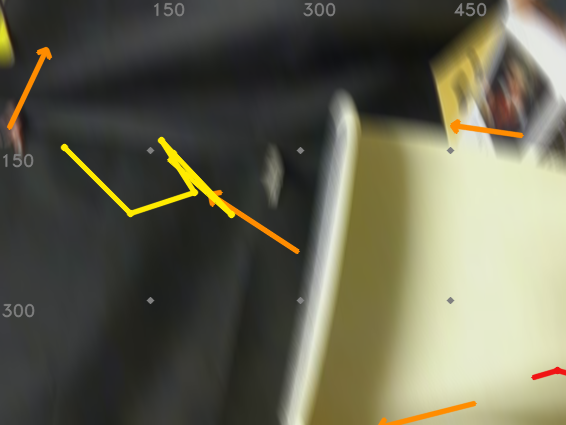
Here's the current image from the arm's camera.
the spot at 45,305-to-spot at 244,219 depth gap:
19 centimeters
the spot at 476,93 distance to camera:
49 centimeters
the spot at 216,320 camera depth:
76 centimeters
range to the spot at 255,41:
70 centimeters
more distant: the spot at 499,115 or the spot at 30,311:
the spot at 30,311
